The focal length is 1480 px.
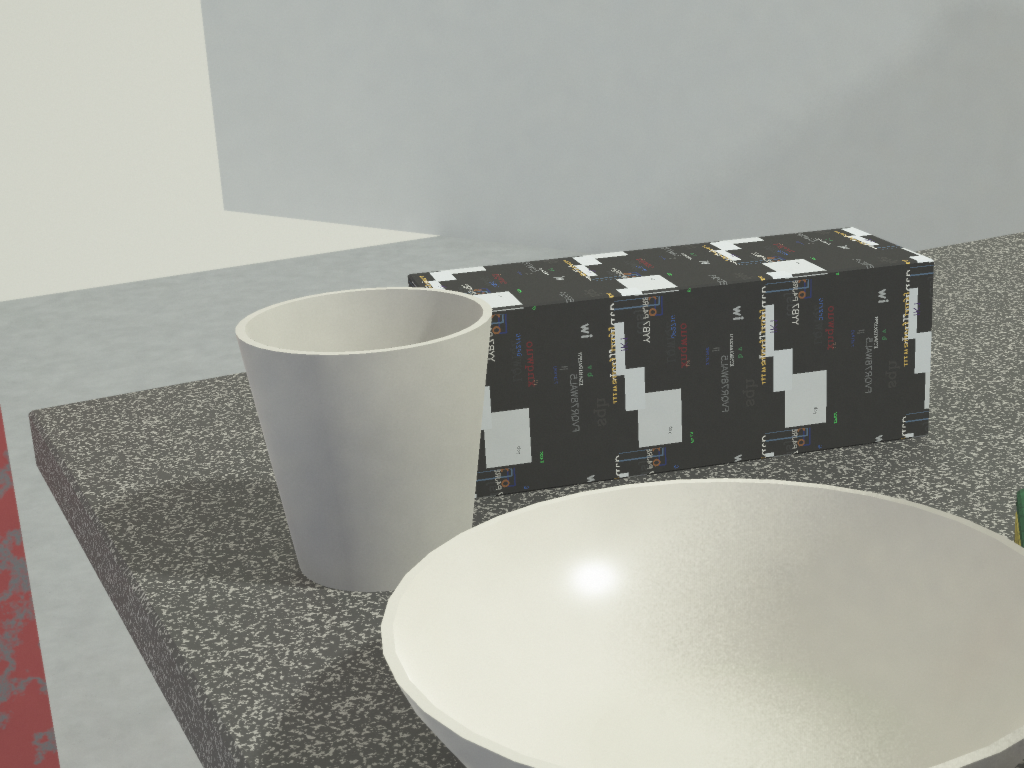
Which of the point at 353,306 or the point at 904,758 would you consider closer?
the point at 904,758

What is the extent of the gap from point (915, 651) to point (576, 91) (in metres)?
4.40

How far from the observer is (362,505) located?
475mm

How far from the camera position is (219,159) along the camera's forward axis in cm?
585.1

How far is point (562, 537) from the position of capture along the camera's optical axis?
1.438 ft

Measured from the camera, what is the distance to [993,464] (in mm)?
569

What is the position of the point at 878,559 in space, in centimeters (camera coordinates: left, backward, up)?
(-10.5, -42.5, -5.0)

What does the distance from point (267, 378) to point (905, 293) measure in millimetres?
260

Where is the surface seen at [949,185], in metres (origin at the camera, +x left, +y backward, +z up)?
(-1.178, -3.995, 0.535)

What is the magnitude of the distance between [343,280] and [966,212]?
6.135 feet

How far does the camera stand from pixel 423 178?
5.19 m

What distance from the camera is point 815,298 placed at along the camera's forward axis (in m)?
0.57

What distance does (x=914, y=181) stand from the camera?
4054mm

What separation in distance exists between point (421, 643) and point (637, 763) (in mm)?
63

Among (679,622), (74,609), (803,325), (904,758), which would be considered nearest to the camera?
(904,758)

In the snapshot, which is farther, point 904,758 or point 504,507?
point 504,507

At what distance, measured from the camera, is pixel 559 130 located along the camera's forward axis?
4766 mm
